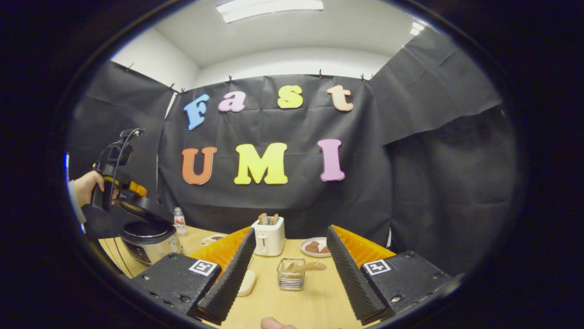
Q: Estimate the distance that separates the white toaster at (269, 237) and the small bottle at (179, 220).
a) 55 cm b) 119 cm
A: a) 55 cm
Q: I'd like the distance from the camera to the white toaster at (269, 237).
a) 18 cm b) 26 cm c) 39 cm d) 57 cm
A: d) 57 cm
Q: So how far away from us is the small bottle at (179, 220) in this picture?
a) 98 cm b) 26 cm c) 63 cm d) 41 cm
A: c) 63 cm
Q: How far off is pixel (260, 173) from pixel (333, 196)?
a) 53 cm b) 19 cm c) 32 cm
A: a) 53 cm
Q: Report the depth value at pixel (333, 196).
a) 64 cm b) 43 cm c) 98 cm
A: c) 98 cm
